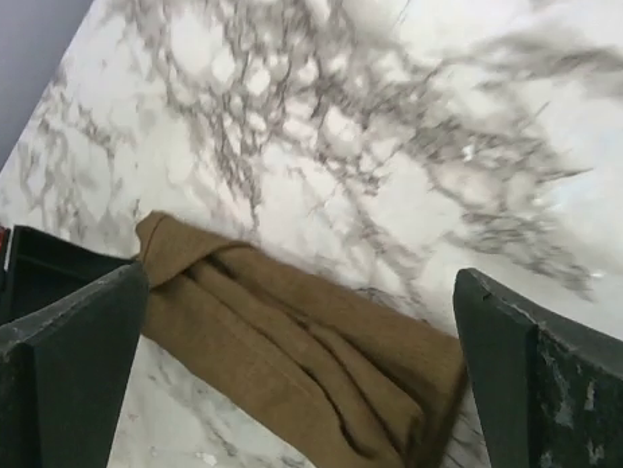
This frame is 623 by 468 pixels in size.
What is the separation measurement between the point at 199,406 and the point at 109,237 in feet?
0.58

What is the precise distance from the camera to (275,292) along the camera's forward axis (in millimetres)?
315

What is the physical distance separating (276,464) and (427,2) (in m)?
0.28

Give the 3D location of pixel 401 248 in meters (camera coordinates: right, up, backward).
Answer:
(0.049, -0.008, -0.285)

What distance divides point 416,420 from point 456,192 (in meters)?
0.11

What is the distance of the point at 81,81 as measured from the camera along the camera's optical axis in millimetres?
534

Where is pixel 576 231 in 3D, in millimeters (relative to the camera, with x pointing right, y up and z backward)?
(119, 1, -234)

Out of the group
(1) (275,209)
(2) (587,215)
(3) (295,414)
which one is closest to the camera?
(2) (587,215)

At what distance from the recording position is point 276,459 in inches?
12.15

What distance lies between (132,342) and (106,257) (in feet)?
0.72

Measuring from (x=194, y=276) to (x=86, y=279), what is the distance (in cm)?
6.5

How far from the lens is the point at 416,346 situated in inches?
10.17

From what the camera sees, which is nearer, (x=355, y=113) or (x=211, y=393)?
(x=355, y=113)

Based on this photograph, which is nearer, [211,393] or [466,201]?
[466,201]

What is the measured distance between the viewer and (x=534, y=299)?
0.24 metres

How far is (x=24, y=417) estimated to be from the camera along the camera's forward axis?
90 mm

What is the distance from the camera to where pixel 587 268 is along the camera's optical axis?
22.9 cm

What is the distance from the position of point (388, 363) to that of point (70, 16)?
0.55 m

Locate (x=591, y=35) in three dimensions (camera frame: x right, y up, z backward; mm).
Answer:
(134, 95, -245)

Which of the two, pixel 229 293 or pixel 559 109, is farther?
pixel 229 293

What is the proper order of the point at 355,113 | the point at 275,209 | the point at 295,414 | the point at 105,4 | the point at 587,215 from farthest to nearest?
the point at 105,4, the point at 275,209, the point at 355,113, the point at 295,414, the point at 587,215

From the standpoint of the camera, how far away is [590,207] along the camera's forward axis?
23.2 cm

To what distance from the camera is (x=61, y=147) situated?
533mm
